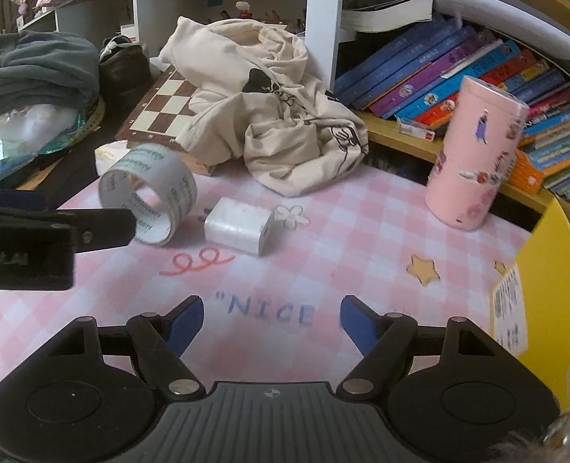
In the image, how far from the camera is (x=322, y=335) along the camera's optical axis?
203 millimetres

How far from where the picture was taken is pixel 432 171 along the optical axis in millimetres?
319

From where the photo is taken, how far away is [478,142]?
9.41 inches

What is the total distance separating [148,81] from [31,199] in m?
0.295

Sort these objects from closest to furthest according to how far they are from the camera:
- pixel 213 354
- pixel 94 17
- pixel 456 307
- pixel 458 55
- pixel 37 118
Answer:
pixel 213 354 → pixel 456 307 → pixel 37 118 → pixel 458 55 → pixel 94 17

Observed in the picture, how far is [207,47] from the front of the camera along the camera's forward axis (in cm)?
26.9

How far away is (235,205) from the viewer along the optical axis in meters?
0.258

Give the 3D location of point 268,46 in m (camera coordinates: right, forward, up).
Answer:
(-0.018, 0.327, 0.236)

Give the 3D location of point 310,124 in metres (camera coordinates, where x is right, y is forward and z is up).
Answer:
(0.030, 0.326, 0.124)

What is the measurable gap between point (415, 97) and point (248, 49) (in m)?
0.247

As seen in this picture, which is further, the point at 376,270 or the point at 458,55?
the point at 458,55

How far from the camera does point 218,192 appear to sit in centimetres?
31.6

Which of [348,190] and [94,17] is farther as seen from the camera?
[94,17]

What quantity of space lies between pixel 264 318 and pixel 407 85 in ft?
1.228

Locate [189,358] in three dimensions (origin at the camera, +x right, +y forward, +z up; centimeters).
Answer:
(-6.4, 18.0, -8.7)

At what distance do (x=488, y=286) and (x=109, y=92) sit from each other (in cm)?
53.8

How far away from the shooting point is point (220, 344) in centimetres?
19.2

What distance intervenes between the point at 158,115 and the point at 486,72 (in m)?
0.455

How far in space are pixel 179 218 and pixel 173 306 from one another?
2.79 inches

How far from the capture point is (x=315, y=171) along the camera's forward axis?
0.322 m

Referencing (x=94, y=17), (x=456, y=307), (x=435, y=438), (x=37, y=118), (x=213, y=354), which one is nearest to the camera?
(x=435, y=438)

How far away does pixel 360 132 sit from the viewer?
34.8 centimetres

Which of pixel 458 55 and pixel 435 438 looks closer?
pixel 435 438
